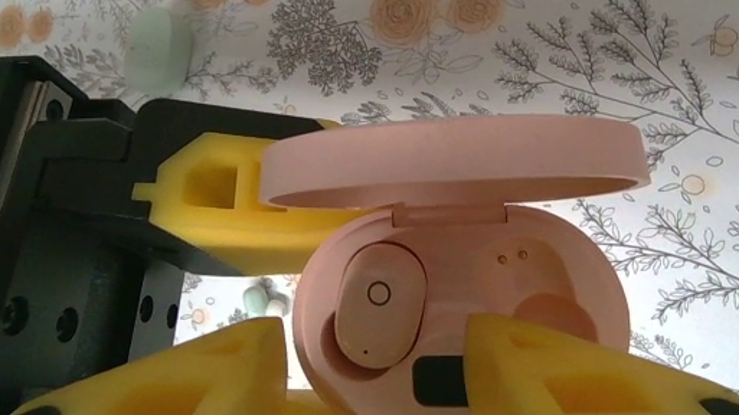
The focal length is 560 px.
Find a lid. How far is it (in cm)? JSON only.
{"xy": [500, 159], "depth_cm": 7.1}
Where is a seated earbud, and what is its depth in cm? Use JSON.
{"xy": [382, 291], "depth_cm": 10.1}
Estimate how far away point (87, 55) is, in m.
0.431
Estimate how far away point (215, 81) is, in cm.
37.6
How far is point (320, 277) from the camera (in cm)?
10.3
